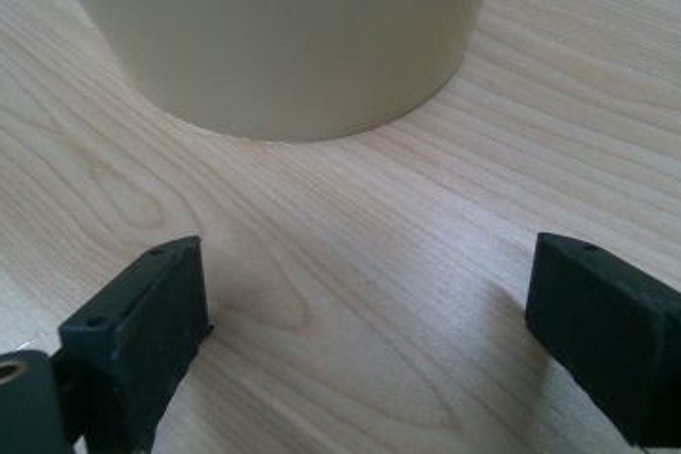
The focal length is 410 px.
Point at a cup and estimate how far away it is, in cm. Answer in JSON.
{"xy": [269, 70], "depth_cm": 10.4}
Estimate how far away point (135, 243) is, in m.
0.112
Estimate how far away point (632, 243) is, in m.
0.111
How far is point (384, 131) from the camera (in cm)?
13.1
